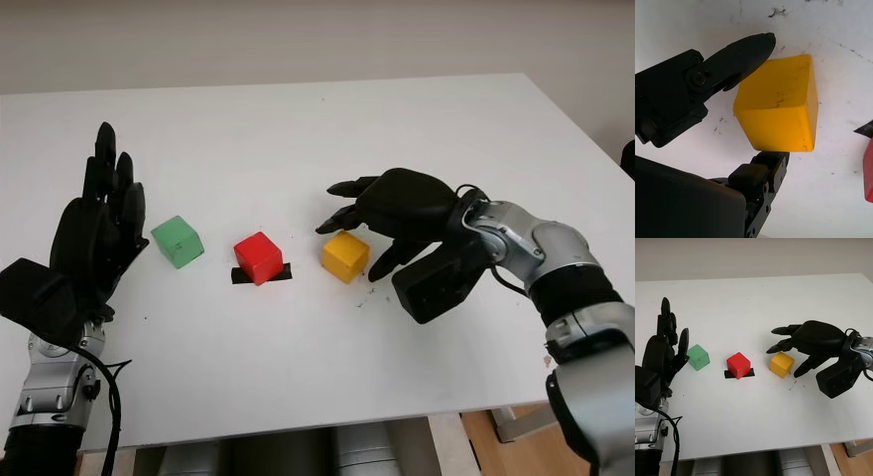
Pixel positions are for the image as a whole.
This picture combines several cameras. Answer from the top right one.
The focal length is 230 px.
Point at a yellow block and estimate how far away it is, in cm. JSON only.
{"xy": [779, 103], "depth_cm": 13.4}
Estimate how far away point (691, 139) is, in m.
0.300
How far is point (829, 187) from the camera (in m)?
0.306
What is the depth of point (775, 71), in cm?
15.0
